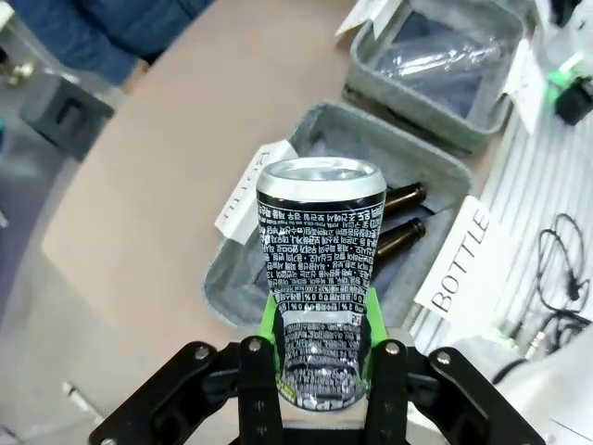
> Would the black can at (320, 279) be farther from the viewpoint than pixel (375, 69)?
No
